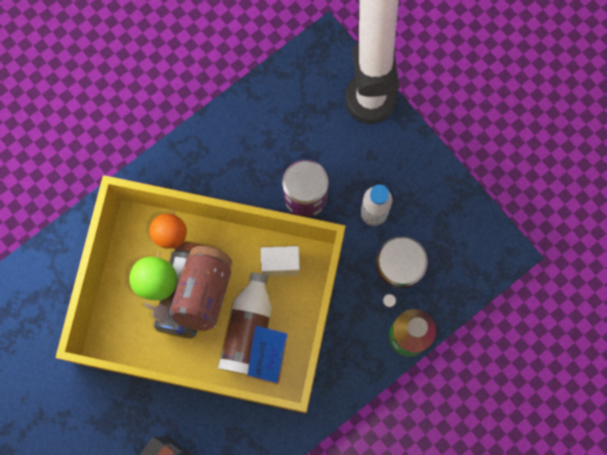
Kindly provide the distance between the surface at (347, 8) and the bottle at (245, 323).
Roughly 1.18 m in a straight line.
Checking: how far is the bottle at (245, 323) from my camera right now?
About 1.66 m from the camera.
How far would I have to move to get from the can at (305, 188) to the jar at (201, 288) in a straight line?
About 0.24 m, straight-line.
Range to the can at (305, 188)?
Maybe 1.66 m.
Is it the case that the surface at (347, 8) lies farther from the camera than the jar at (201, 288)?
Yes
Distance between the surface at (125, 362) and the surface at (122, 159) please
About 0.90 m apart.
